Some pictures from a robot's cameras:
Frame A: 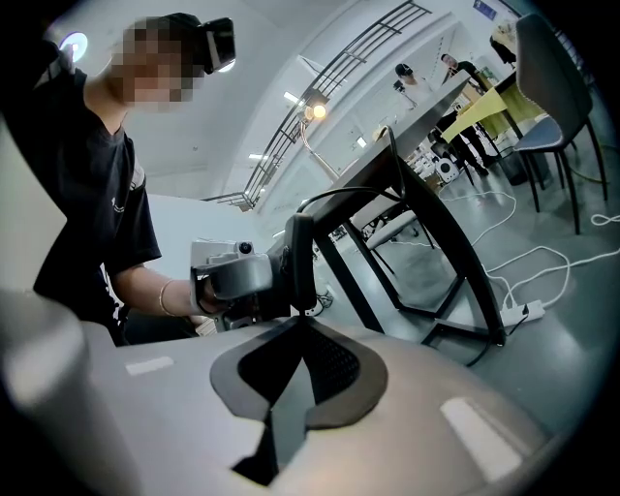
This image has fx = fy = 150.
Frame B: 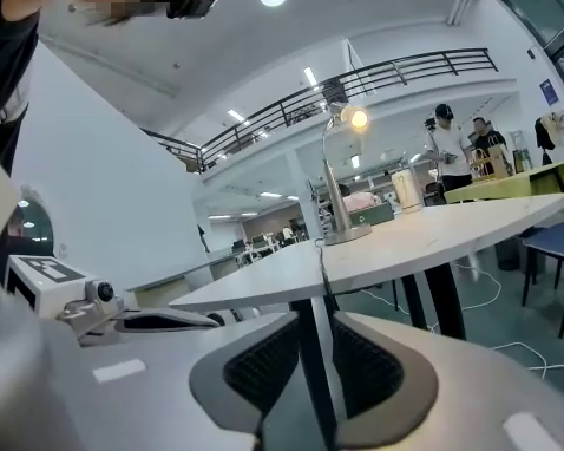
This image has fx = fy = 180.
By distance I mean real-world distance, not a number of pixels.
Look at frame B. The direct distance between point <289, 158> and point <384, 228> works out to 3.27 m.
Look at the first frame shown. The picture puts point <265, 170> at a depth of 4.21 m.
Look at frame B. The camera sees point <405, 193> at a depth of 0.59 m.
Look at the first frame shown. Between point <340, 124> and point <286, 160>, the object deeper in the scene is point <286, 160>.
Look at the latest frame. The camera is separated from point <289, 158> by 3.43 m.
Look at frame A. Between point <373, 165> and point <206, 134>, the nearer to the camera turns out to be point <373, 165>.
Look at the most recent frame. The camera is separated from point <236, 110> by 5.69 m.
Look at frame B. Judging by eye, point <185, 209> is 2.10 m from the camera.
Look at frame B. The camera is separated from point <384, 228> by 0.45 m.
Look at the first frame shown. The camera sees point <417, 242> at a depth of 1.35 m.
